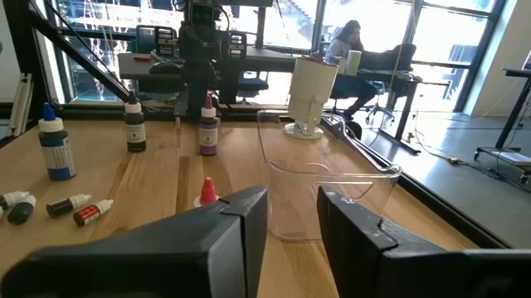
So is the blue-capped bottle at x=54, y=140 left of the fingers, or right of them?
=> left
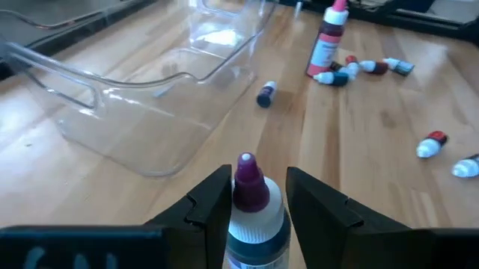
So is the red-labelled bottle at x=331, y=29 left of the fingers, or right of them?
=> right
